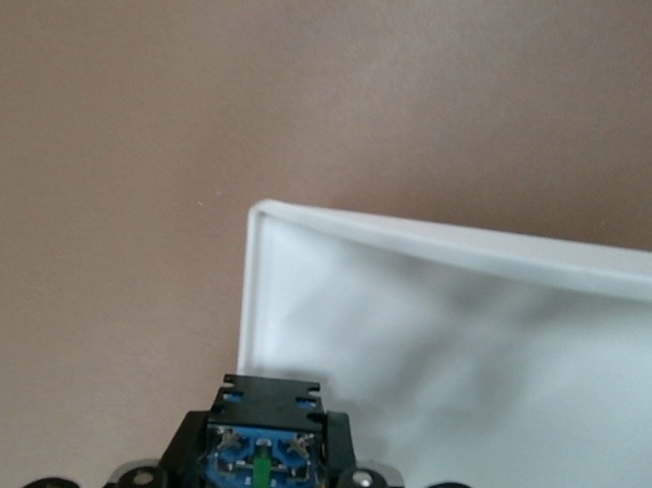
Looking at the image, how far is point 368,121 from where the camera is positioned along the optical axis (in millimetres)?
229

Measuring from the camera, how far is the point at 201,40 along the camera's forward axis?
9.22 inches

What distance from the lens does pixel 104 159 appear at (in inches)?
10.05

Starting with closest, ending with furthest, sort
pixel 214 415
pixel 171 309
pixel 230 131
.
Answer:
pixel 214 415, pixel 230 131, pixel 171 309

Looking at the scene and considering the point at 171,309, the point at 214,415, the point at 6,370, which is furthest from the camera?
the point at 6,370

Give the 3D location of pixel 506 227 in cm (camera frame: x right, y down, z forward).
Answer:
(8.3, -0.7, 22.9)

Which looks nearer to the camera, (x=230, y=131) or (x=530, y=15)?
(x=530, y=15)

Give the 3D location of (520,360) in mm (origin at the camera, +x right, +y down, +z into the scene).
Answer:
(88, 53, 223)

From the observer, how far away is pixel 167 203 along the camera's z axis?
0.836ft

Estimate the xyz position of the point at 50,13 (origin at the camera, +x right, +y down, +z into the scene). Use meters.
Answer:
(-0.140, -0.118, 0.244)

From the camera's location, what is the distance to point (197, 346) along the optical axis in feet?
0.88

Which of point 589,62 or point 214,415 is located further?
point 589,62

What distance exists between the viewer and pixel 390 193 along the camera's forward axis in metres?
0.23

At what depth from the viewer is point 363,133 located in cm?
23.1

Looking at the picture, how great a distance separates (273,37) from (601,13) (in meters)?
0.14

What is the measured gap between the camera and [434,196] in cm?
23.2

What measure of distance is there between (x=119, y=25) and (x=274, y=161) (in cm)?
10.2

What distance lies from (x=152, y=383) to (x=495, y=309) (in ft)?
0.64

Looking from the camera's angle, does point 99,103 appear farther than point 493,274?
Yes

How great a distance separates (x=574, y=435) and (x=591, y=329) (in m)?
0.05

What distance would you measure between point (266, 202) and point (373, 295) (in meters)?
0.07

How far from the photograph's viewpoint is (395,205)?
0.23 m

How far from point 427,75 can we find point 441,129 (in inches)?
0.96
